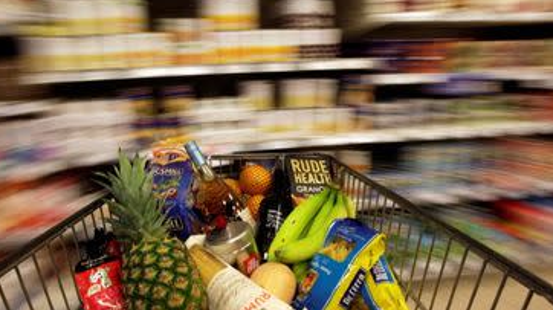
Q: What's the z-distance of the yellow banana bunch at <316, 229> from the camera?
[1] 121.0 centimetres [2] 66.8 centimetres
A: 2
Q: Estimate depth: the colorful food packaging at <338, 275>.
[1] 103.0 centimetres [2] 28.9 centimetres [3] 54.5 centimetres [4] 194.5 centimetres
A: 3
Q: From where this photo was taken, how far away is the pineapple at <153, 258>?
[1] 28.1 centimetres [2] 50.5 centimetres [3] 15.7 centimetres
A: 2
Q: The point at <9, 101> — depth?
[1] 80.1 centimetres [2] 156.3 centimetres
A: 1
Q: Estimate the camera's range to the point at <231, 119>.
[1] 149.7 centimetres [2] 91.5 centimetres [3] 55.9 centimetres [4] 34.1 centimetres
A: 2
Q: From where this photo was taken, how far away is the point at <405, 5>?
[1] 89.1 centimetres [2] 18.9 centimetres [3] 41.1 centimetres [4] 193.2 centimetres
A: 1
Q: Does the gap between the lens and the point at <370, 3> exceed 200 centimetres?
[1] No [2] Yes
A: 1
